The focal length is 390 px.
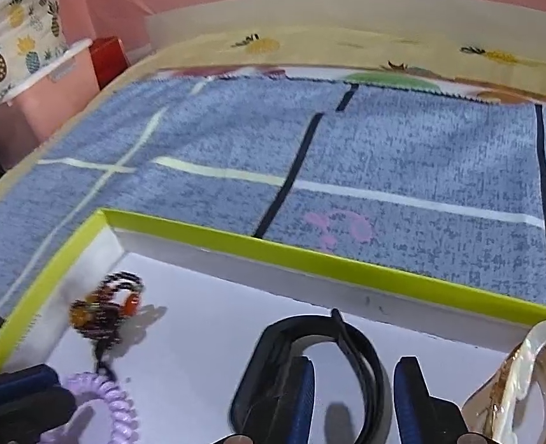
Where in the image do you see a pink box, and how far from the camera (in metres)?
[41,108], 1.100 metres

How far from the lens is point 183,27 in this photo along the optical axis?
4.639 ft

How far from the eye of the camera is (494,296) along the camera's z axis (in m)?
0.126

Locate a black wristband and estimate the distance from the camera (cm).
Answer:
[265,355], 14.6 cm

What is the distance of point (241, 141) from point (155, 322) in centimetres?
14.4

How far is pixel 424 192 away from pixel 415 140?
48 millimetres

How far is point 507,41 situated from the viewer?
0.927 metres

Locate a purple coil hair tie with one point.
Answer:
(118, 434)

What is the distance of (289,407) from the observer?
0.089 meters

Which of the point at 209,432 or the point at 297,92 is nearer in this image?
the point at 209,432

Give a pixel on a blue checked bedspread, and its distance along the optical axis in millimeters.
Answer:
[418,150], 243 millimeters

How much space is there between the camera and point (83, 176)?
0.310m

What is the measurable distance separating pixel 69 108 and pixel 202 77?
1.062 meters

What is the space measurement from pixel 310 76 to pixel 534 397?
32.6 centimetres

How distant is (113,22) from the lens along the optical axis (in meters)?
1.530

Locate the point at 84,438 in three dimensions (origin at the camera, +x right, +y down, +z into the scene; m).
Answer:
(-0.091, 0.091, 0.143)

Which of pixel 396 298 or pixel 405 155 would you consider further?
pixel 405 155

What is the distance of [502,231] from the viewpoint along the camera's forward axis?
0.619ft

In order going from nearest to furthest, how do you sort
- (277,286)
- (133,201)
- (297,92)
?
(277,286)
(133,201)
(297,92)

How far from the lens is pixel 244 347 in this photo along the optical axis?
16.6 cm

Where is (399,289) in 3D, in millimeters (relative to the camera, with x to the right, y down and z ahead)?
(49, 26, 146)
